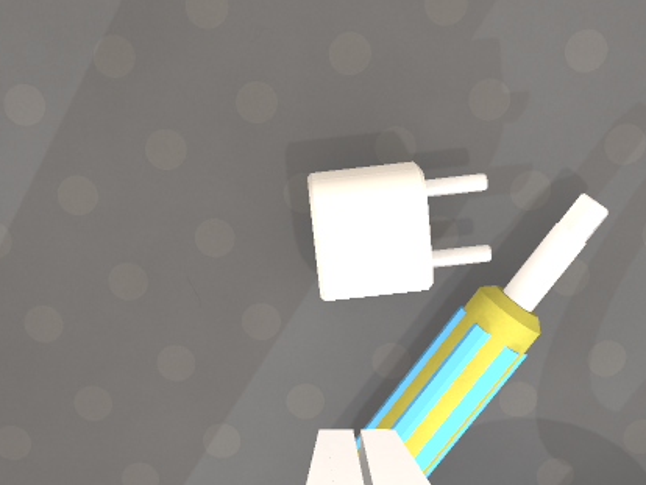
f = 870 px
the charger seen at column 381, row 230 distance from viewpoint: 21.5 centimetres
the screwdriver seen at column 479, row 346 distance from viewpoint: 22.6 centimetres
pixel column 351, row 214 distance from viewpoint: 21.3 centimetres
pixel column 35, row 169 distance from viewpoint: 22.9 centimetres
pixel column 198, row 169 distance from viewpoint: 23.1 centimetres
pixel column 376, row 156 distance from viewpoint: 23.2 centimetres
